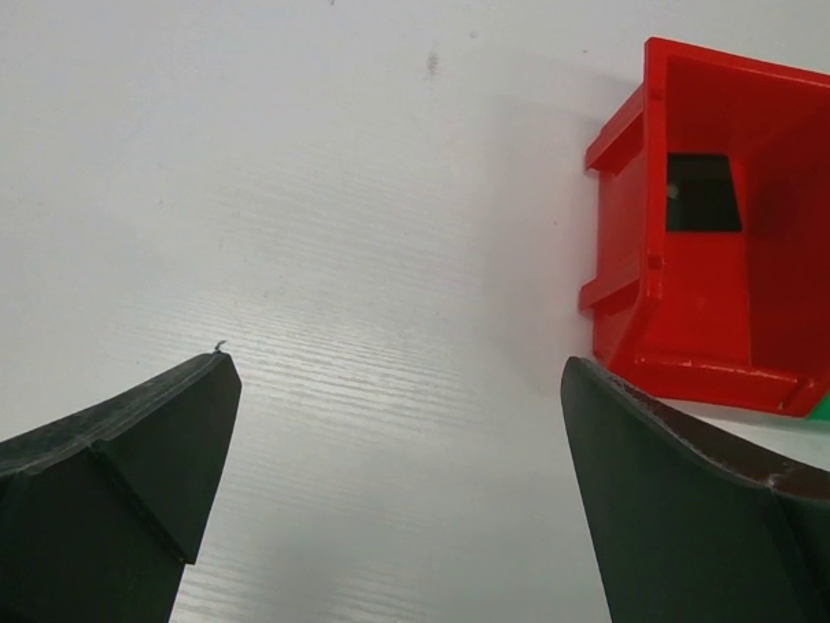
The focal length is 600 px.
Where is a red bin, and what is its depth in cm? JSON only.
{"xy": [729, 297], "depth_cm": 35.8}
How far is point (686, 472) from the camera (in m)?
0.080
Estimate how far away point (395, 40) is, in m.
0.372
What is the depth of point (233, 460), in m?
0.298
